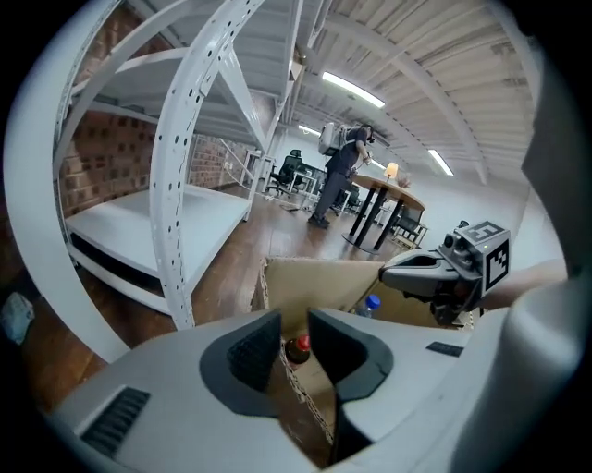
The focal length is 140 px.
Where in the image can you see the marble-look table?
Not in view
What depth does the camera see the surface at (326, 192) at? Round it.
1.6 metres
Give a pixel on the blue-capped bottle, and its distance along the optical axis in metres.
(370, 303), 0.3 metres
